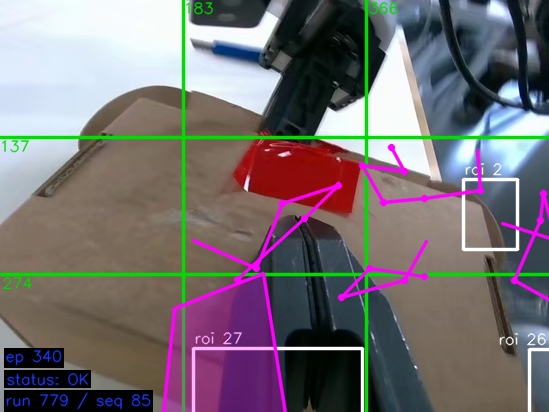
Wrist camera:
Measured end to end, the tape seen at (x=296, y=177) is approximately 4.4 centimeters.
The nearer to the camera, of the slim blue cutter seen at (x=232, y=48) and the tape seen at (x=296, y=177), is the tape.
